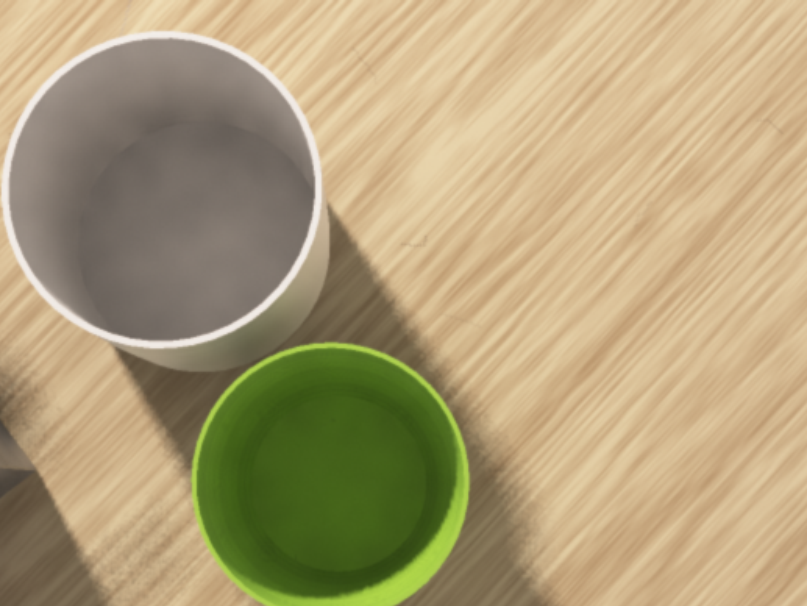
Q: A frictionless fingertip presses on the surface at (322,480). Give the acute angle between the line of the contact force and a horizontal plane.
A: Approx. 90°.
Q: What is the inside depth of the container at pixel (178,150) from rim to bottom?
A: Approx. 78 millimetres.
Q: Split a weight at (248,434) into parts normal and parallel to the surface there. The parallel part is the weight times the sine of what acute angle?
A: Approx. 80°.
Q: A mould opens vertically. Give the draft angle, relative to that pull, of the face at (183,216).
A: Approx. 90°.
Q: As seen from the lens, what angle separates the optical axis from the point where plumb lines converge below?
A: Approx. 7°.
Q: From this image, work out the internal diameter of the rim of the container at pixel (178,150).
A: Approx. 70 millimetres.
